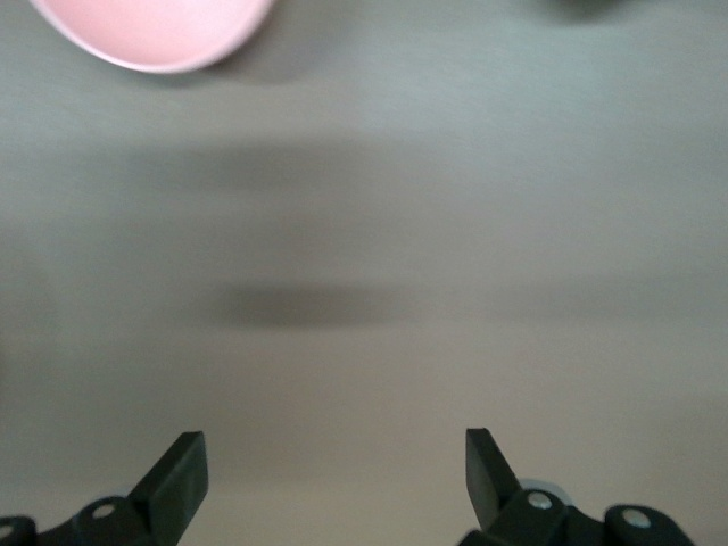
| camera depth of the pink bowl at [154, 27] | 10.2 inches |
| the pink bowl at [154, 27] / the point at [689, 187] distance | 13.8 inches |
| the point at [286, 76]–the point at [66, 191] distance | 6.8 inches |
| the point at [159, 425] to the point at [145, 42] depth separation | 4.0 inches |
| the point at [286, 76] range from camera | 10.8 inches |
| lens-to-point at [689, 187] distance | 11.3 inches |
| the point at [658, 115] distance from lens | 10.8 inches |
| the point at [691, 90]–the point at [159, 425] distance | 17.7 inches |
